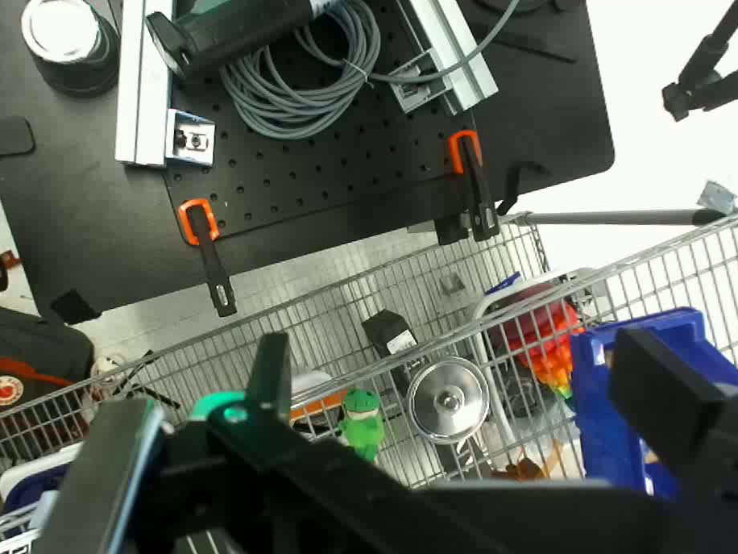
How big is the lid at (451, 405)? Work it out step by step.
Physical size ≈ 9.2 cm
Endpoints: (430, 363), (467, 436)
Size in the image = √((467 - 430)² + (436 - 363)²) = 82 px
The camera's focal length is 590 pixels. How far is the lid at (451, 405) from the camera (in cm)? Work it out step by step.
Distance from the camera = focal length × physical size / size in the image = 590 × 9.2 / 82 = 66.2 cm
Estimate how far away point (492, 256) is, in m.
1.382
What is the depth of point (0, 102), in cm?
52.2
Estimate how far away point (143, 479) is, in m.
0.095
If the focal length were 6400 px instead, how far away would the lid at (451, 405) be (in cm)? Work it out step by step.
Distance from the camera = focal length × physical size / size in the image = 6400 × 9.2 / 82 = 718.0 cm
